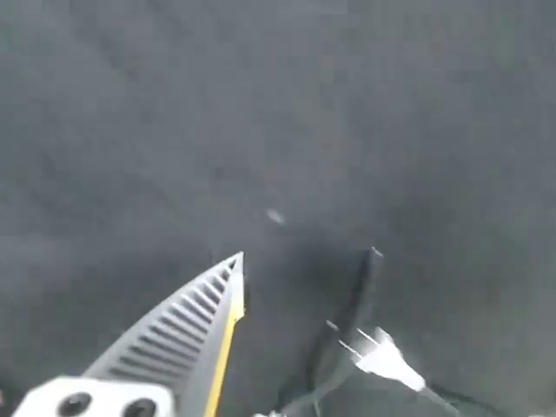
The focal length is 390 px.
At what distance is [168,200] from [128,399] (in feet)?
0.406

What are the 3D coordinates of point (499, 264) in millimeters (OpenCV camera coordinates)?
(123, 32, 211)

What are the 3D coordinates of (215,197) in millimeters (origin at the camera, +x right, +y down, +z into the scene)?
(-25, -3, 188)

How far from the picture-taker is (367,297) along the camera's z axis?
215 millimetres

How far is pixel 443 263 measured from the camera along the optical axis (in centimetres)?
20.9

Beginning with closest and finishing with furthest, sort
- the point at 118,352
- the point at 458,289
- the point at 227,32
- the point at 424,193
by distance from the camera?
the point at 118,352
the point at 227,32
the point at 424,193
the point at 458,289

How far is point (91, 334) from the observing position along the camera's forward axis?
21.7 cm

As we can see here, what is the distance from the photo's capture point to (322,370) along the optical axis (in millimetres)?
234

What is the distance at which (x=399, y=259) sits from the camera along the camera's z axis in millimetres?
206

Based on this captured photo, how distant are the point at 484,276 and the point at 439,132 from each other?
0.286 feet

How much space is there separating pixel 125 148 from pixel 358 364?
0.579 ft

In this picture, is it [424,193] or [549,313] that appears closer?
[424,193]

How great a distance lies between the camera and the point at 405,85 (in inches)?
6.81

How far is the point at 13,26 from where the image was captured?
0.513ft

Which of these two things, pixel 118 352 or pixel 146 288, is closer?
pixel 118 352

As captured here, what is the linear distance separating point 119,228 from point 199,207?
41 mm

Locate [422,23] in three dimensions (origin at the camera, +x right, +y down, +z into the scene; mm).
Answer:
(63, -75, 164)

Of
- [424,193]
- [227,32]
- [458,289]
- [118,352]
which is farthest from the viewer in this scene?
[458,289]

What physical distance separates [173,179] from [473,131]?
14.0 centimetres

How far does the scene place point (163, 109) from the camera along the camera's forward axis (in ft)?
0.563

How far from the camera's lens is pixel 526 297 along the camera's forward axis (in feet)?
0.722

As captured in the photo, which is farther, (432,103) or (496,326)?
(496,326)

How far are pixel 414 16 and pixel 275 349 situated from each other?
18.1 centimetres
